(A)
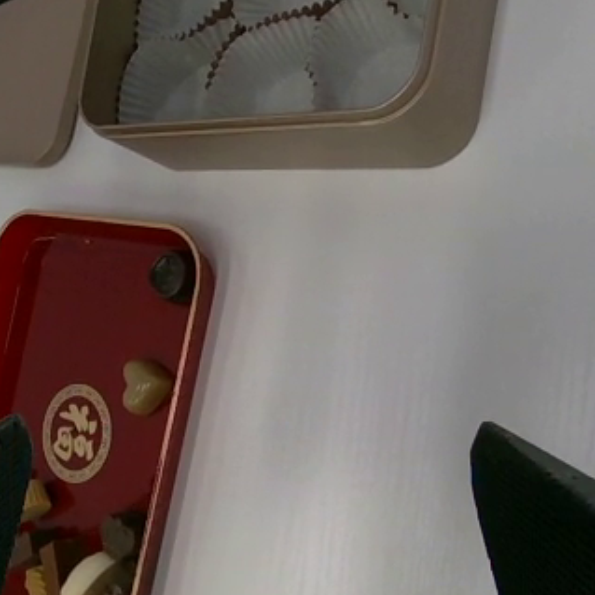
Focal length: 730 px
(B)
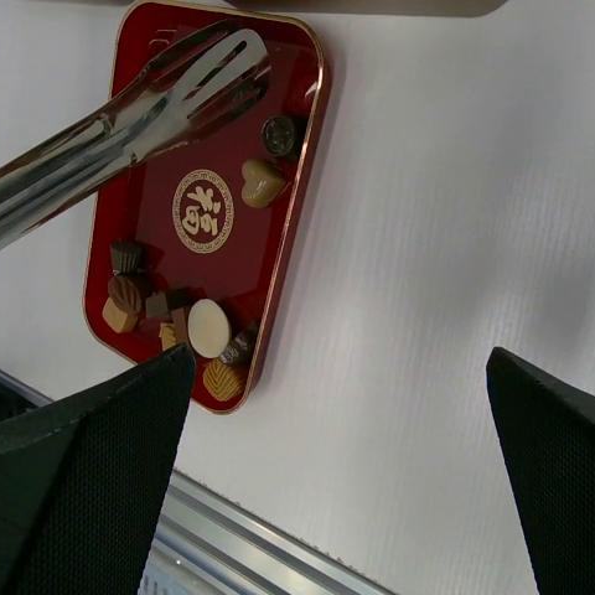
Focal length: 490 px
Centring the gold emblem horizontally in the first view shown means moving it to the right.
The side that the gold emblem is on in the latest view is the left.
